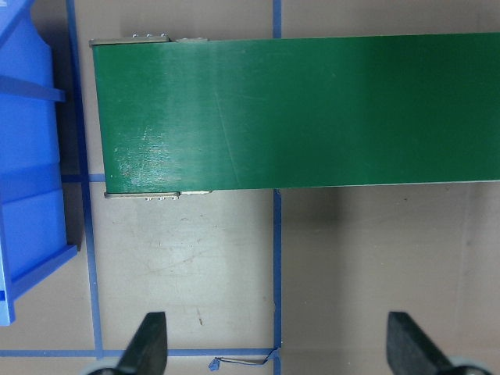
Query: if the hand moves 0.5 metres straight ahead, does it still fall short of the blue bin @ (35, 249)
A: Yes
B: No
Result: B
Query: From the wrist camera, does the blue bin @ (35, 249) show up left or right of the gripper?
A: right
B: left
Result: B
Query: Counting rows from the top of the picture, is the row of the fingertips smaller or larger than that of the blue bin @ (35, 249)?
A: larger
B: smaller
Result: A
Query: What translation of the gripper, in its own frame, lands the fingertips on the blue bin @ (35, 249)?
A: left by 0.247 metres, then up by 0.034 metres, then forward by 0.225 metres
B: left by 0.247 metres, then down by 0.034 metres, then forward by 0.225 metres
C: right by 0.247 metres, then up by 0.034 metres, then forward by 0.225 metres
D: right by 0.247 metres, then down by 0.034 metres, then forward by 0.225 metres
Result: B
